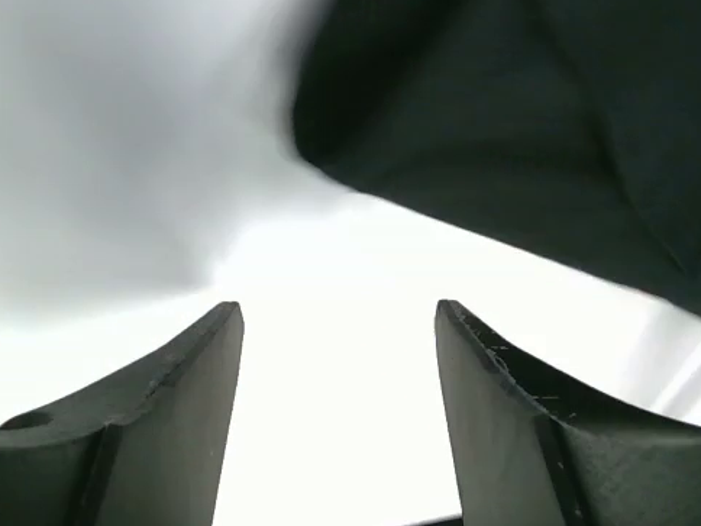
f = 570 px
Compute the depth of pixel (362, 252) in camera coordinates. Tell me briefly.
Close to 0.191 m.
what is distance between pixel (372, 110) and pixel (86, 291)
Tell me briefly.
Roughly 0.090 m.
Is pixel (614, 6) nearer to the camera than pixel (372, 110), or the other way round? Answer in a sentence.
Pretty sure it's pixel (372, 110).
Depth-wise, which is further back, pixel (401, 494) or pixel (86, 291)? Tell me briefly.
Pixel (401, 494), by depth.
